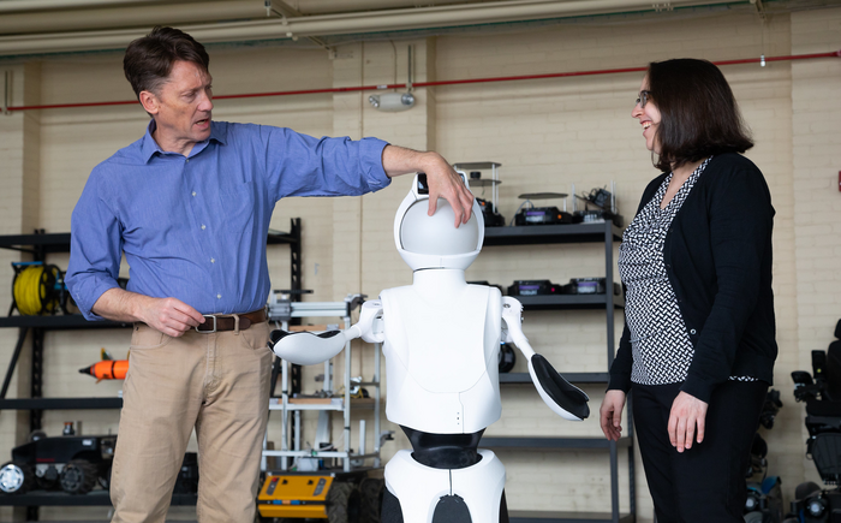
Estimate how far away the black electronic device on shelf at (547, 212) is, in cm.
493.0
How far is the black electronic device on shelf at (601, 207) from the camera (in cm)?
504.7
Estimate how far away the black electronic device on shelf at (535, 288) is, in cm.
490.2
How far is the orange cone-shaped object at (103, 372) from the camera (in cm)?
528.1
